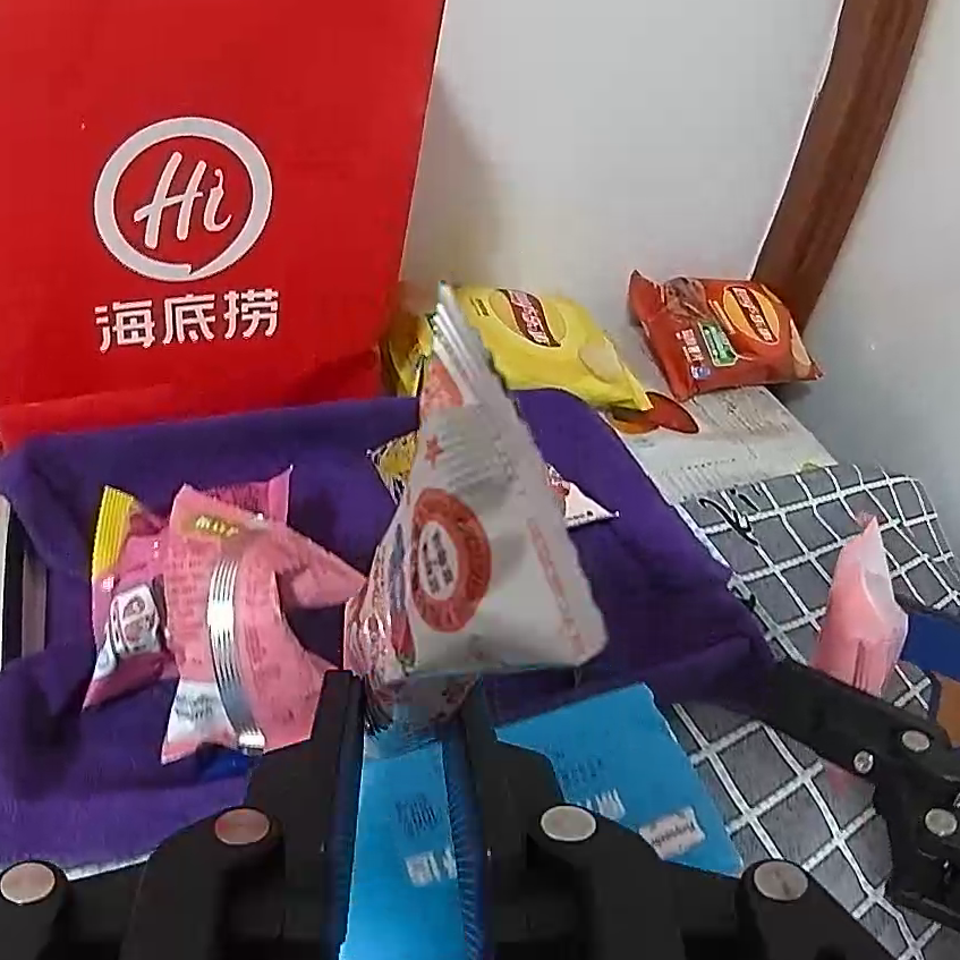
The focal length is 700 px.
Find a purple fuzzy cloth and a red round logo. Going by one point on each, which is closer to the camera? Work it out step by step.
Purple fuzzy cloth: at (42, 778), depth ~ 21.8 cm
Red round logo: at (451, 552), depth ~ 7.6 cm
Comparison: 7.6 < 21.8
Closer: red round logo
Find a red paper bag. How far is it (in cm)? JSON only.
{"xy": [180, 149], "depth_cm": 27.0}
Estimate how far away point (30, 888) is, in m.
0.059
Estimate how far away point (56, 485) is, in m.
0.327
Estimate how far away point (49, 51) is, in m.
0.212
